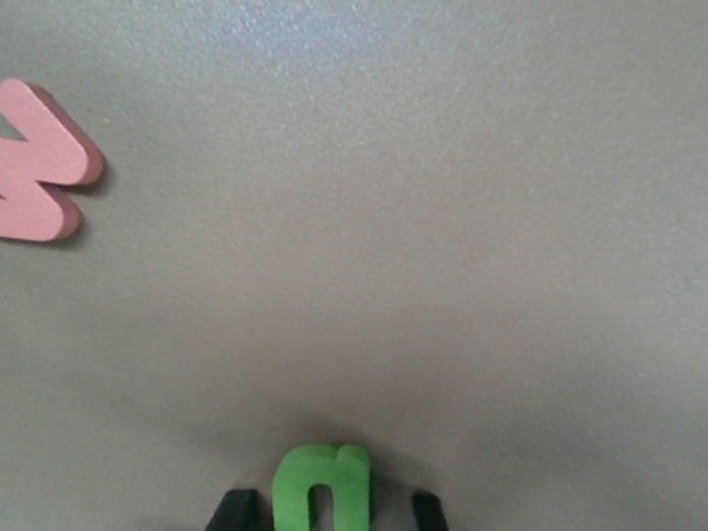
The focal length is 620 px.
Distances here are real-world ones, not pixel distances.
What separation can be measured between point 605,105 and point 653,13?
0.072ft

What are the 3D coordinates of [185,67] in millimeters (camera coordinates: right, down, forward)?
(-38, -44, 143)

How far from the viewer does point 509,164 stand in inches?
5.56

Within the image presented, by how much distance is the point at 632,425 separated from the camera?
0.15m

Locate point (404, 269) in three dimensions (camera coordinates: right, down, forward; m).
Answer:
(0.012, 0.001, 0.145)

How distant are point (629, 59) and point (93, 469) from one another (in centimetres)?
16.2

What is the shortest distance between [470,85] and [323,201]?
1.66 inches

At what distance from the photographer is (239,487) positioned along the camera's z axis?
0.15 m

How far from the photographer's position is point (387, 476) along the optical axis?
151 mm

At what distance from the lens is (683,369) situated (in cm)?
14.4

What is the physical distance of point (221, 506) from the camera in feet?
0.48

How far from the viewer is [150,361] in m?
0.15

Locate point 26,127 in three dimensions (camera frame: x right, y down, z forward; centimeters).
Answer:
(-7.1, -3.0, 13.8)

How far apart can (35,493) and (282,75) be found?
0.12 metres

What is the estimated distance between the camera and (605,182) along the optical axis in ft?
0.46

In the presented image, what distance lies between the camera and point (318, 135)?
0.14m

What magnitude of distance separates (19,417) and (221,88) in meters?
0.10

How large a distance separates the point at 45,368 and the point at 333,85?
9.8cm
